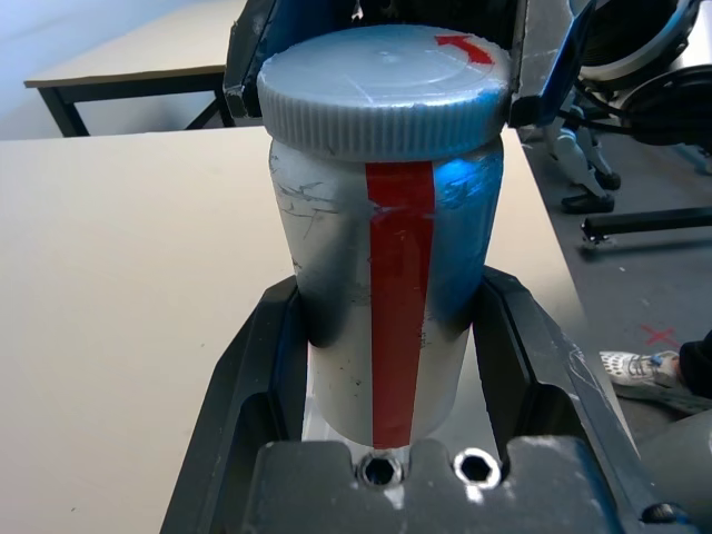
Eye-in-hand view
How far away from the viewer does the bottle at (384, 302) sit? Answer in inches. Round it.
4 inches.
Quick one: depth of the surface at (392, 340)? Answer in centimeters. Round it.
11 centimeters.
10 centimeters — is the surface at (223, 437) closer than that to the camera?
Yes.
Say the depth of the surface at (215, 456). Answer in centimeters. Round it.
7 centimeters.
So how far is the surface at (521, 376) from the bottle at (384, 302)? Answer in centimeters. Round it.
3 centimeters.
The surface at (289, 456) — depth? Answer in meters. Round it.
0.07 meters.
